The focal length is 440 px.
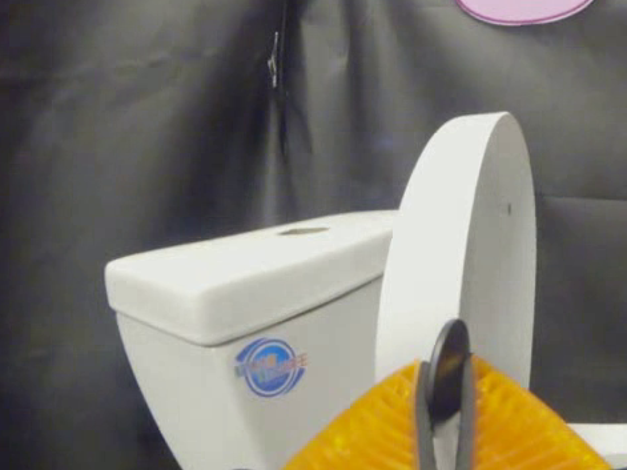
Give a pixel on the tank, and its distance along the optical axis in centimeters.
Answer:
(209, 305), 22.2 centimeters

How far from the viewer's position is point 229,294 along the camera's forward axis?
9.04 inches

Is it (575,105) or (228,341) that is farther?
(575,105)

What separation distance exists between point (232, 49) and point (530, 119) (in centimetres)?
49.6

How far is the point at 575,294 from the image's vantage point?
60.9 centimetres

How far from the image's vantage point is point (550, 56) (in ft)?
1.897

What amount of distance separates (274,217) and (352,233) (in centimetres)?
37.0

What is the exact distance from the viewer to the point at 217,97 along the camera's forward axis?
0.613 metres

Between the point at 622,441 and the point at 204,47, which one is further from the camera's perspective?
the point at 204,47

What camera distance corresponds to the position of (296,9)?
724mm

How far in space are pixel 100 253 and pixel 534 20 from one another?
77.3cm

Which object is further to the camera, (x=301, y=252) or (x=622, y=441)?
(x=622, y=441)

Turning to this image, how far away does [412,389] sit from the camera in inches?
4.68

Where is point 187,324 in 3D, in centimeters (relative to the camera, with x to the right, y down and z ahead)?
(-7.1, 5.5, 22.7)

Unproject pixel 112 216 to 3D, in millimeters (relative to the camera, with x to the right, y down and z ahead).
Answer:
(-263, -21, 522)

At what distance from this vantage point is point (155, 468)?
52.9 cm

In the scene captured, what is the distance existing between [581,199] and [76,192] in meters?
0.722

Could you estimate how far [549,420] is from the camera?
0.300 ft

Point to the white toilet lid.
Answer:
(466, 238)
